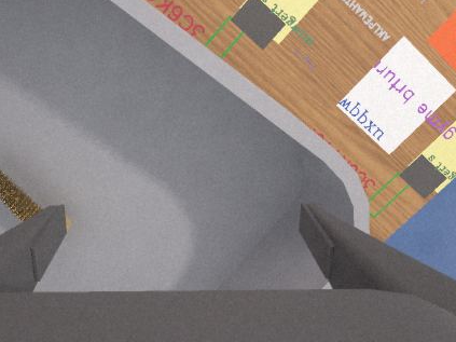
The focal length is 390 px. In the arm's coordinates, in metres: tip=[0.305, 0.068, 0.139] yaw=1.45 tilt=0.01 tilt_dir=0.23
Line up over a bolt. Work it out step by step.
Bolt: at (8, 191)
Going straight down, the gripper lands at: (182, 127)
Offset right in the image ≈ -0.111 m
Offset up in the image ≈ -0.035 m
Image right, in the arm's axes = (cos(yaw), sin(yaw)) = (cos(1.45), sin(1.45)) = (0.121, 0.993)
Image up, in the arm's axes = (-sin(yaw), cos(yaw)) = (-0.993, 0.121)
Move = offset right × image right + offset up × image up = -0.111 × (0.121, 0.993) + (-0.035) × (-0.993, 0.121) = (0.021, -0.114) m
New position = tip + move = (0.305, 0.068) + (0.021, -0.114) = (0.326, -0.046) m
Distance to move = √(0.021² + (-0.114)²) = 0.116 m
Already lined up (within 0.02 m)? 0.116 ≥ 0.02, so no
